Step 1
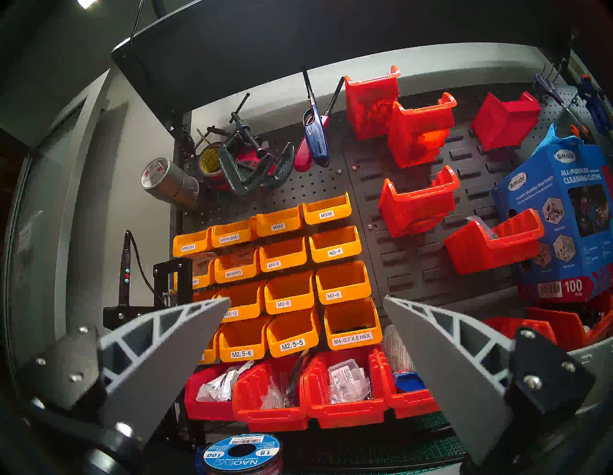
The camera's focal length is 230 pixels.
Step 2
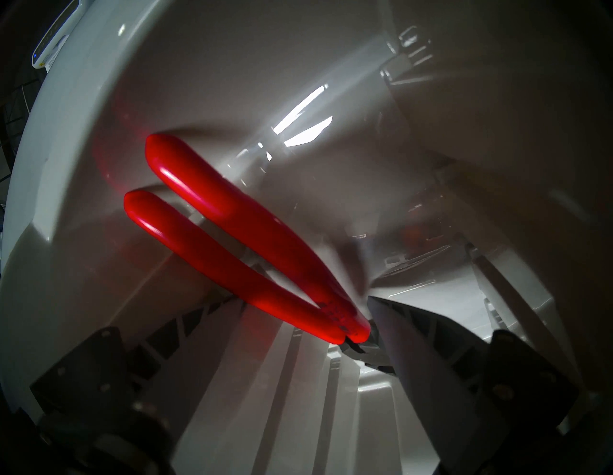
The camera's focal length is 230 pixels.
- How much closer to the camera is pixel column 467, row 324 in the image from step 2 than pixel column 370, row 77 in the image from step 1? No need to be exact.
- 62 centimeters
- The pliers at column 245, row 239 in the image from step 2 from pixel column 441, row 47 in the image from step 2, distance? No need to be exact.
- 10 centimeters
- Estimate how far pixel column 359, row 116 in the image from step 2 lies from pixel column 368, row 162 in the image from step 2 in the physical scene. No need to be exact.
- 2 centimeters
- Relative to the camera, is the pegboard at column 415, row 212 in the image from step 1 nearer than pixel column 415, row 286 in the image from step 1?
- yes
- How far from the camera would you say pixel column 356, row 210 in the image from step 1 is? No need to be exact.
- 52 centimeters
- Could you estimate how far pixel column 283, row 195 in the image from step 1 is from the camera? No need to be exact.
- 57 centimeters
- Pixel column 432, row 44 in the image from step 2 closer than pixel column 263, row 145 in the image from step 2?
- yes
